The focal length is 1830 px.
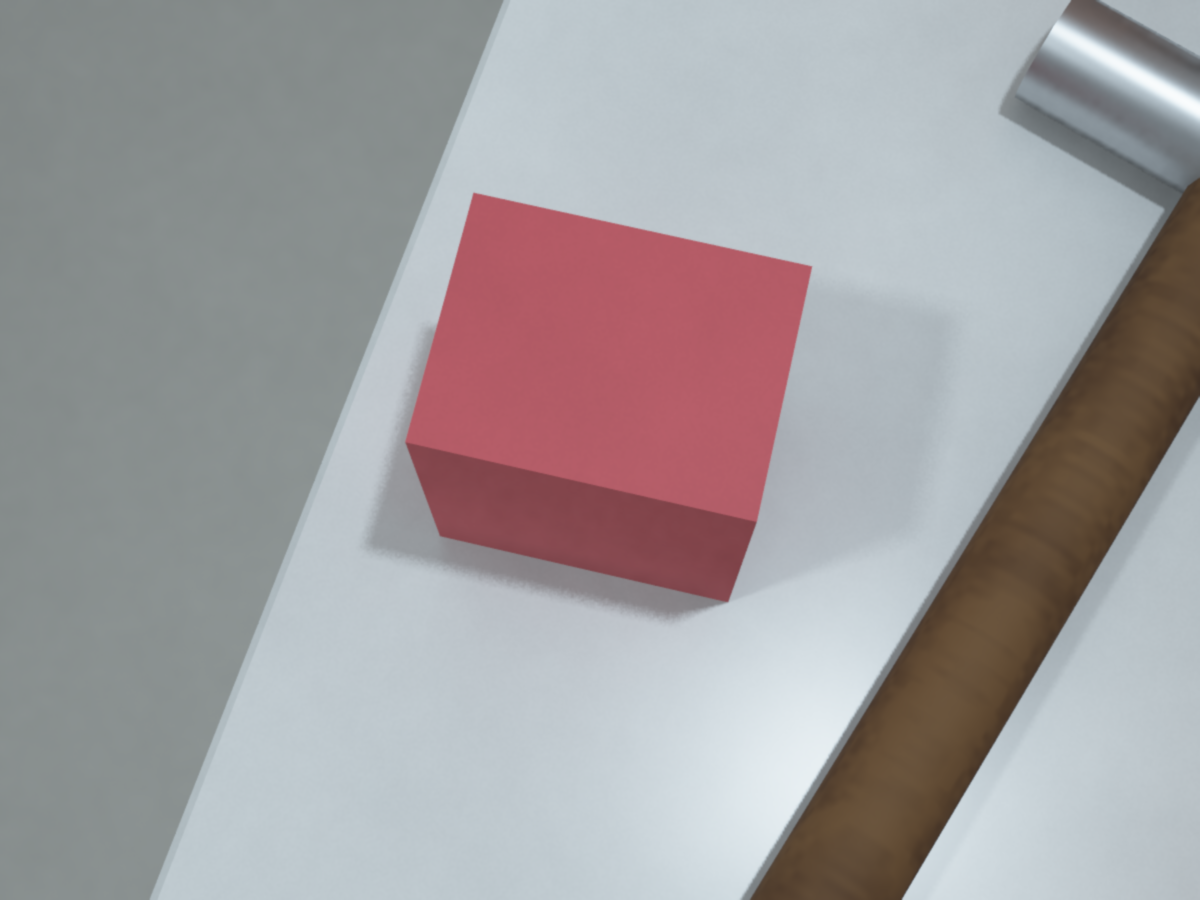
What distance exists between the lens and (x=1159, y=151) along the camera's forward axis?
397mm

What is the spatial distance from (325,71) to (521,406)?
103.1 cm

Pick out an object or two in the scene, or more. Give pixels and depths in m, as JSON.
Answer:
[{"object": "block", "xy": [605, 395], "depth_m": 0.324}]

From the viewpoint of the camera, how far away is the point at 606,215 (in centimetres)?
41.3

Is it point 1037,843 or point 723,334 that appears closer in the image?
point 723,334

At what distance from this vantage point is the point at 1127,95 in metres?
0.394

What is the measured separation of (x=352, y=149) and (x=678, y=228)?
0.912 m

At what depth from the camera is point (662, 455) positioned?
0.321 metres

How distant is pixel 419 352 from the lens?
404mm

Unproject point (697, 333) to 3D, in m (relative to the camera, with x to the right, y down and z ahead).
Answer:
(0.017, -0.021, 0.328)

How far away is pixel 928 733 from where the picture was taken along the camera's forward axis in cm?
35.6

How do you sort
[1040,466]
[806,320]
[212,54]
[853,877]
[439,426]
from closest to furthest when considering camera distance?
[439,426]
[853,877]
[1040,466]
[806,320]
[212,54]

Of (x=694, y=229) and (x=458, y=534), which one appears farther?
(x=694, y=229)

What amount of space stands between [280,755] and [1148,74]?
234mm

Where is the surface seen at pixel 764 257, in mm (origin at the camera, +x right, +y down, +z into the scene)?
(30, -35, 331)

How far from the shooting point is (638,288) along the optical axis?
0.330 meters

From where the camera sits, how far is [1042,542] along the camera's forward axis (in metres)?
0.366
